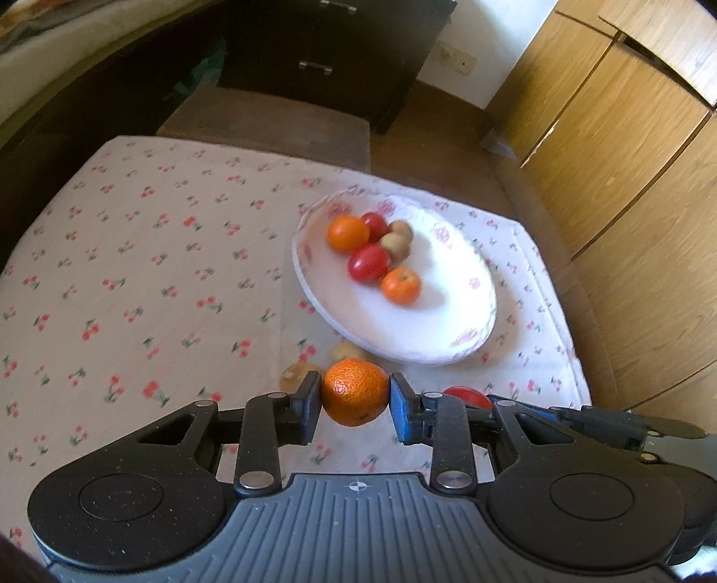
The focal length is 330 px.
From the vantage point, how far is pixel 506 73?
3.439 feet

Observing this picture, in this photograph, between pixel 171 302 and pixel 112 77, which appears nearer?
pixel 171 302

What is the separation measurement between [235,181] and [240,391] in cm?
21.8

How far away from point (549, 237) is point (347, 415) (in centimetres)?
94.8

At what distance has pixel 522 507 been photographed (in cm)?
4.9

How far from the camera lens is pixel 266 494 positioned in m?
0.058

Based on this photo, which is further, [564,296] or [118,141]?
[564,296]

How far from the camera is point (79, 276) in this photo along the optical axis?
0.641 ft

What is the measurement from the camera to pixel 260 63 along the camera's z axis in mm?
725

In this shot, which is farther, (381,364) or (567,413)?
(381,364)

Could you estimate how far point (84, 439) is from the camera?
0.475ft

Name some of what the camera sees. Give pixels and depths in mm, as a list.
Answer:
- cherry-print tablecloth [134,278]: 217 mm
- plate [448,332]: 280 mm

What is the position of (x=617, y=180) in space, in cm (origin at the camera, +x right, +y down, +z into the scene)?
(65.3, -31.2, 61.5)

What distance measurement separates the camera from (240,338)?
0.746ft

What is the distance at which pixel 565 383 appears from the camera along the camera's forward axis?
30.8cm

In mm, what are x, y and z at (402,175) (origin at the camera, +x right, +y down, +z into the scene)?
(124, -359, 885)

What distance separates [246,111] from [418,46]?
627 mm

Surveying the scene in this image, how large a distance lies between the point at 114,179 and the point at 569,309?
0.959 meters
